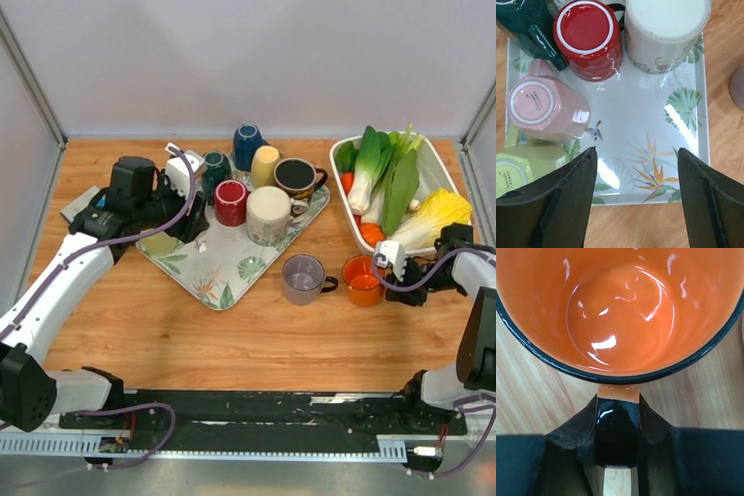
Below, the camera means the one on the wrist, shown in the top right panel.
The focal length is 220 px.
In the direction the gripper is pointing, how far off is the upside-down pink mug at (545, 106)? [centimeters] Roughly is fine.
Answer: approximately 9 cm
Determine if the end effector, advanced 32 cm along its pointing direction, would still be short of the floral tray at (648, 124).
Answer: no
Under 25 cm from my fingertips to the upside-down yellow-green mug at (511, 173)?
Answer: yes
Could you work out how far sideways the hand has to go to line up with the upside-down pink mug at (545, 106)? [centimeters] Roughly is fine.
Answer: left by 10 cm
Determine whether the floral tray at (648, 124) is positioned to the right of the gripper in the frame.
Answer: yes
